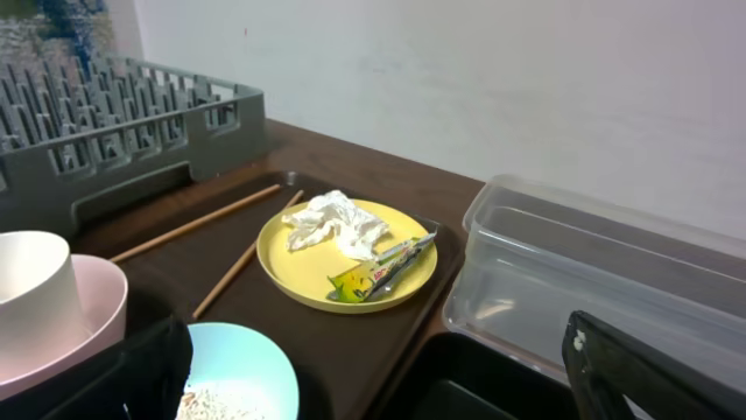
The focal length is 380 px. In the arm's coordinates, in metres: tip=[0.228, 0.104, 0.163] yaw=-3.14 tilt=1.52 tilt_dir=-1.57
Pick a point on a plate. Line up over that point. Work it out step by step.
Plate: at (298, 270)
Where the gripper would land: below the image
Offset right in the image ≈ -0.063 m
Offset up in the image ≈ 0.236 m
Image right, in the arm's axes = (cos(yaw), sin(yaw)) = (cos(-3.14), sin(-3.14)) = (-1.000, -0.002)
Image up, in the arm's axes = (-sin(yaw), cos(yaw)) = (0.002, -1.000)
Move = offset right · image right + offset up · image up = -0.063 · (-1.000, -0.002) + 0.236 · (0.002, -1.000) = (0.063, -0.236) m
New position = tip + move = (0.228, 0.104) + (0.063, -0.236) = (0.291, -0.132) m
Distance to move = √(0.063² + (-0.236)²) = 0.244 m
Lined up before moving (within 0.02 m)? 0.244 ≥ 0.02, so no
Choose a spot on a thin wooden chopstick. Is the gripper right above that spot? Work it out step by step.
Thin wooden chopstick: at (239, 264)
Where the gripper would land: below the image
Offset right in the image ≈ -0.120 m
Offset up in the image ≈ 0.233 m
Image right, in the arm's axes = (cos(yaw), sin(yaw)) = (cos(-3.14), sin(-3.14)) = (-1.000, -0.002)
Image up, in the arm's axes = (-sin(yaw), cos(yaw)) = (0.002, -1.000)
Move = offset right · image right + offset up · image up = -0.120 · (-1.000, -0.002) + 0.233 · (0.002, -1.000) = (0.120, -0.233) m
New position = tip + move = (0.228, 0.104) + (0.120, -0.233) = (0.348, -0.129) m
Distance to move = √(0.120² + (-0.233)²) = 0.262 m
Lined up (within 0.02 m)? 0.262 ≥ 0.02, so no
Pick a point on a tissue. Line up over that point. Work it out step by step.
Tissue: at (332, 215)
Where the gripper would land: below the image
Offset right in the image ≈ -0.037 m
Offset up in the image ≈ 0.312 m
Image right, in the arm's axes = (cos(yaw), sin(yaw)) = (cos(-3.14), sin(-3.14)) = (-1.000, -0.002)
Image up, in the arm's axes = (-sin(yaw), cos(yaw)) = (0.002, -1.000)
Move = offset right · image right + offset up · image up = -0.037 · (-1.000, -0.002) + 0.312 · (0.002, -1.000) = (0.038, -0.312) m
New position = tip + move = (0.228, 0.104) + (0.038, -0.312) = (0.266, -0.208) m
Distance to move = √(0.038² + (-0.312)²) = 0.314 m
Lined up before moving (within 0.02 m)? 0.314 ≥ 0.02, so no
